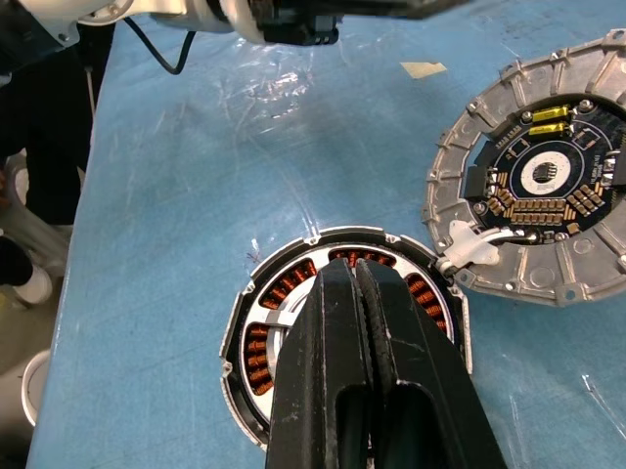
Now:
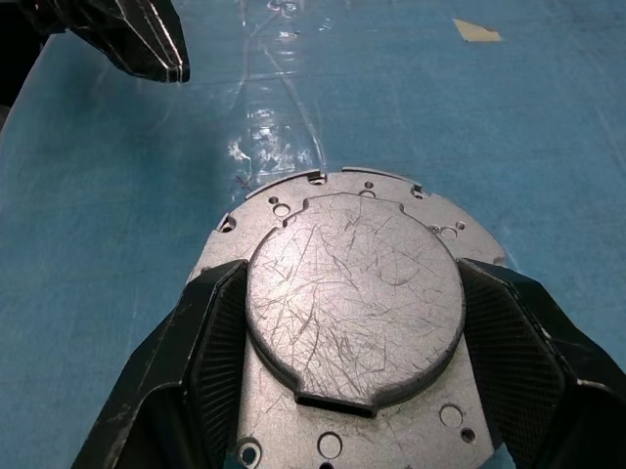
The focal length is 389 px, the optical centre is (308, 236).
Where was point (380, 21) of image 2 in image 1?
[339, 83]
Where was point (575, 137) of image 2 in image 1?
hidden
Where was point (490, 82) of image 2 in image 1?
[442, 110]
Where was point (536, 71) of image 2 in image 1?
[481, 88]
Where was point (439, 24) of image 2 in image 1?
[389, 71]
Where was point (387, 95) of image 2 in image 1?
[356, 148]
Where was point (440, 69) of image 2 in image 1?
[397, 112]
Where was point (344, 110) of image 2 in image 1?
[323, 172]
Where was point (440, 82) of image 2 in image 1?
[399, 123]
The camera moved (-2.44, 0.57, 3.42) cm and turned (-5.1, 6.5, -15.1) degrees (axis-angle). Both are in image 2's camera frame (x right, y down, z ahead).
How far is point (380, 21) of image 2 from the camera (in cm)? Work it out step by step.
Same point in image 1: (339, 83)
Lens distortion: small
Corrected for the turn = (339, 83) rotated by (5.1, -6.5, 15.1) degrees = (340, 52)
Shift in x = 340 - 380 = -40 px
Pixels from centre = 340 - 308 = 32 px
Depth = (focal length × move right - pixels from centre × move ahead) / shift = (389 × (-2.44) - 32 × 3.42) / (-40) = (-949.16 - 109.44) / (-40) = -1058.6 / (-40) = 26.5 cm
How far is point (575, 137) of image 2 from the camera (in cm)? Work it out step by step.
Same point in image 1: hidden, so can't triangulate
Depth by eye ≈ 19.8 cm
